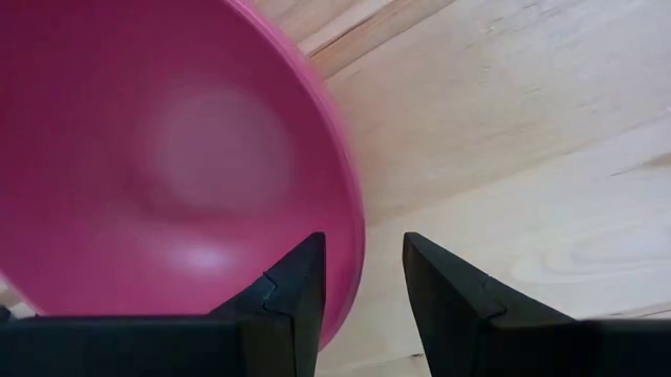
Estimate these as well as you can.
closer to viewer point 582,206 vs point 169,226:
Point 582,206
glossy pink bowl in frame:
Yes
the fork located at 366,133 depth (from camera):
Can't see any fork
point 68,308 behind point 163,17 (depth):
1.1 inches
